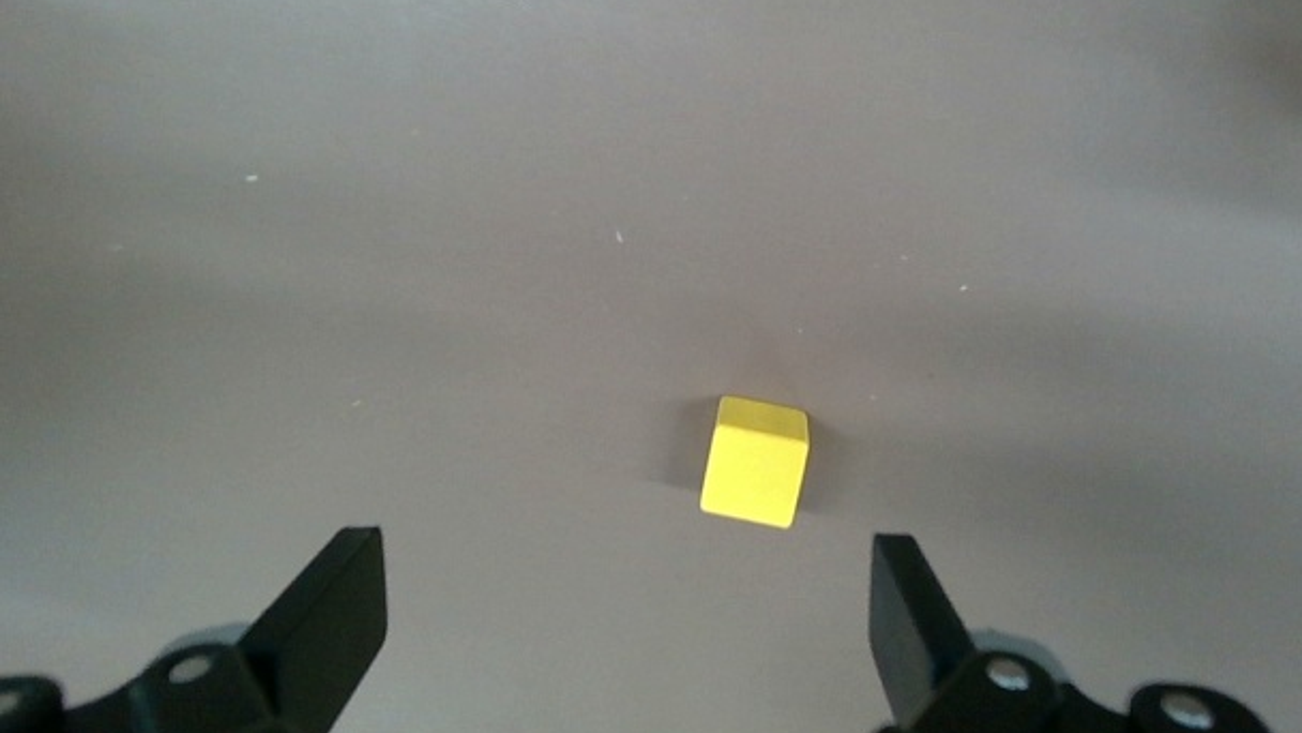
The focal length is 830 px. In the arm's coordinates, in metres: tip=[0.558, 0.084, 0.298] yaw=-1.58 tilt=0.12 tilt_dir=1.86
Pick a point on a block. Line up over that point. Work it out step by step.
Block: at (759, 451)
Spot straight below the gripper: (730, 276)
Gap right in the picture ≈ 0.018 m
Gap up in the picture ≈ -0.086 m
Picture right, in the arm's axes = (cos(yaw), sin(yaw)) = (cos(-1.58), sin(-1.58)) = (-0.009, -1.000)
Picture up, in the arm's axes = (-sin(yaw), cos(yaw)) = (1.000, -0.009)
Move = gap right × picture right + gap up × picture up = 0.018 × (-0.009, -1.000) + (-0.086) × (1.000, -0.009) = (-0.086, -0.017) m
Goal = tip + move = (0.558, 0.084) + (-0.086, -0.017) = (0.472, 0.067) m
Distance to move = √((-0.086)² + (-0.017)²) = 0.088 m
Lined up already (within 0.02 m)? 0.088 ≥ 0.02, so no
